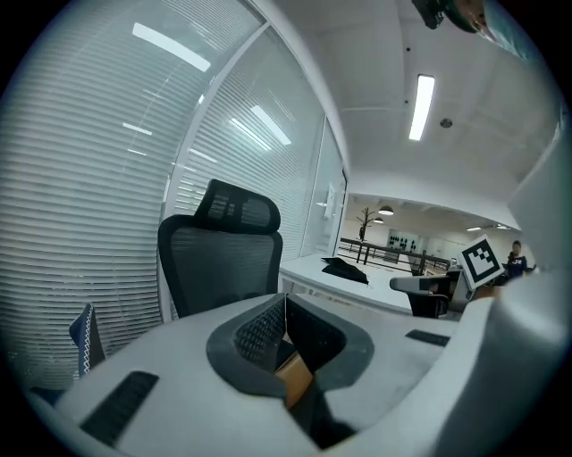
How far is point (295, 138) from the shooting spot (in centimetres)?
89.8

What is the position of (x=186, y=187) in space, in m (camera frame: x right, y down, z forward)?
(-0.348, -0.143, 0.404)

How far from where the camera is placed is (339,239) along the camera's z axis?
3086 millimetres

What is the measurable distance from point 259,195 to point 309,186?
2.566 ft

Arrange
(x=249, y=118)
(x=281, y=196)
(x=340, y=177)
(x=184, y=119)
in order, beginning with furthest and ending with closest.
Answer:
(x=340, y=177)
(x=281, y=196)
(x=249, y=118)
(x=184, y=119)

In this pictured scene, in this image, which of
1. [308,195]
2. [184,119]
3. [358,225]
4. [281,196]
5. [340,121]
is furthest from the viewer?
[358,225]

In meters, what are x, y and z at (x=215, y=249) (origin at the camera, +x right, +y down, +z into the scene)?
(-0.240, 0.073, 0.436)

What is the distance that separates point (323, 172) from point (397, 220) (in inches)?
158.07

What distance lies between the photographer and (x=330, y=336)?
63 mm

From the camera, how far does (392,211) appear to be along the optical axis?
3.575 m

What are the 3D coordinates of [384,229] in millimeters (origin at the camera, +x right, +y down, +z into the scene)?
(3416, 47, 4037)

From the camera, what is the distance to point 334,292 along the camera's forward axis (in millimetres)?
700

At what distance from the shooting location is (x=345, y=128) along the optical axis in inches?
82.38

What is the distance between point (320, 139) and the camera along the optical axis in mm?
1280

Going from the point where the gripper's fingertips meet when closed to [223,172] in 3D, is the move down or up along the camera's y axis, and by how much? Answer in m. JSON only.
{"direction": "up", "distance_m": 0.289}

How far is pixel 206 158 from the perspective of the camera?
17.23 inches

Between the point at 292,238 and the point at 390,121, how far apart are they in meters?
2.917

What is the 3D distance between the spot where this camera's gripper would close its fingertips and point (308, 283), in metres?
0.748

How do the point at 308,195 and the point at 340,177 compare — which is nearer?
the point at 308,195

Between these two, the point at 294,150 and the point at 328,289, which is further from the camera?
the point at 294,150

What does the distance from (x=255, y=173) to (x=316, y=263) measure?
912 millimetres

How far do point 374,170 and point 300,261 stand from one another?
3102 millimetres

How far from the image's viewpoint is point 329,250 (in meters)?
2.595

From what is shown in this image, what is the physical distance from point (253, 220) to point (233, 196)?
4.99 inches

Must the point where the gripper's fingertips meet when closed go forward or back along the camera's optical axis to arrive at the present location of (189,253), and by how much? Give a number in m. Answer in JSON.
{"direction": "forward", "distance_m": 0.251}

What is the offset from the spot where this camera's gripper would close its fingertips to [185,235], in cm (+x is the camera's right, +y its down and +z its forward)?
(-31.3, -3.3, 24.9)

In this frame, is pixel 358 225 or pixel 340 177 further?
pixel 358 225
